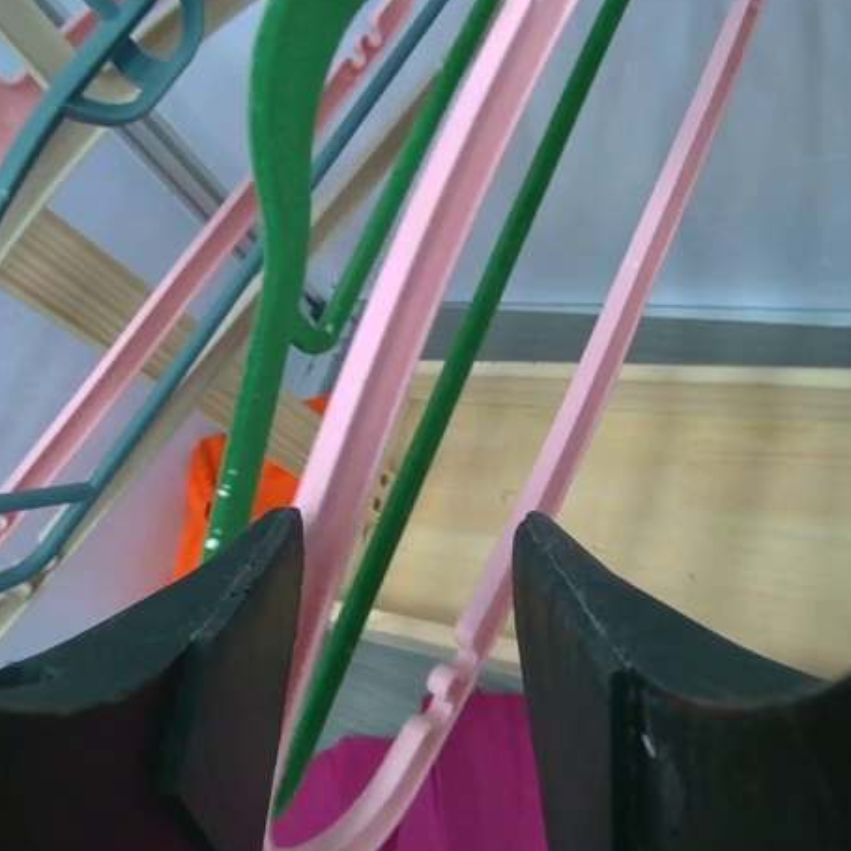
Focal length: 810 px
Distance of the magenta garment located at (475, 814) from the gripper fingertips?
A) 449 millimetres B) 969 millimetres
Answer:
A
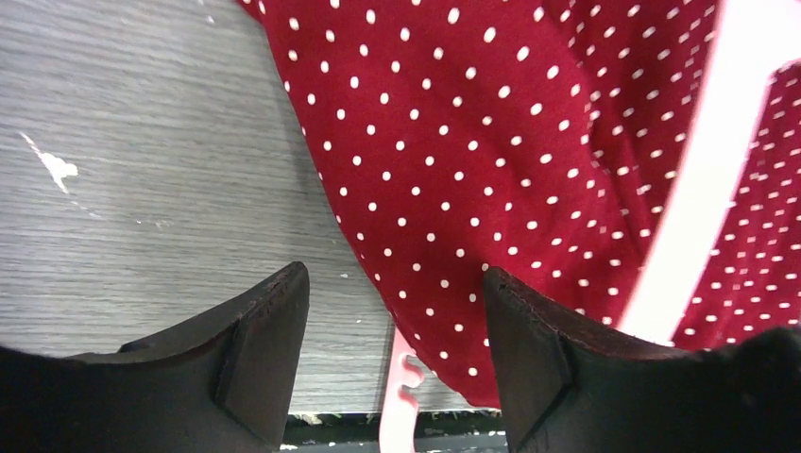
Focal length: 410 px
Distance of the dotted fabric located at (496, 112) from the gripper fingertips?
A) 68 millimetres B) 143 millimetres C) 302 millimetres
Answer:
A
